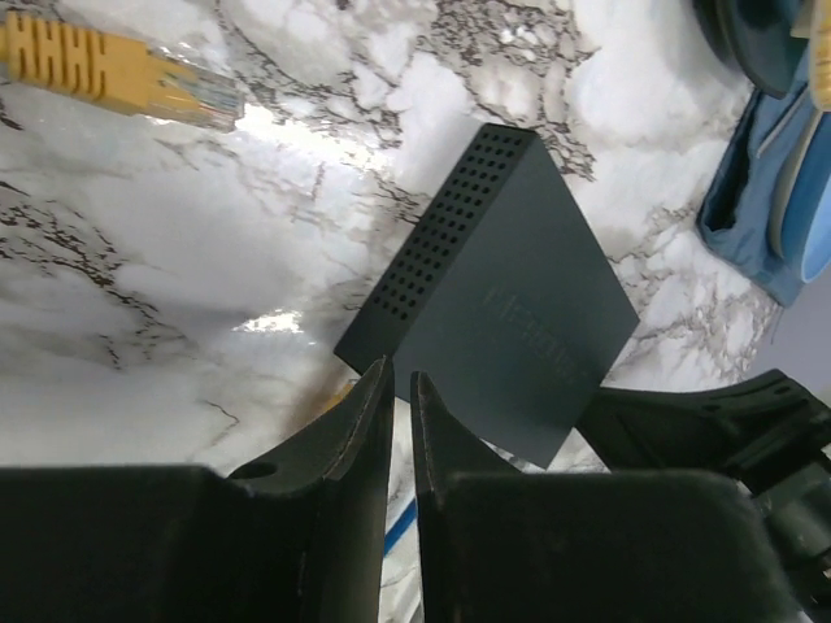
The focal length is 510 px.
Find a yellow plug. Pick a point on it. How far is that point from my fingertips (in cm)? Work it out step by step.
Where the fingertips would meet: at (397, 382), depth ≈ 14.9 cm
Yellow plug: at (105, 70), depth ≈ 9.9 cm
Forward = object depth − fingertip depth = 9.9 − 14.9 = -5.0 cm
Right of the fingertips ≈ -5.5 cm
Down from the fingertips ≈ -6.8 cm
Distance = √(forward² + right² + down²) = √((-5.0)² + (-5.5)² + (-6.8)²) = 10.1 cm
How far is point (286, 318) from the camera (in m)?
0.160
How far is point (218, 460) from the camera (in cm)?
16.4
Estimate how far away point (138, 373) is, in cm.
13.6
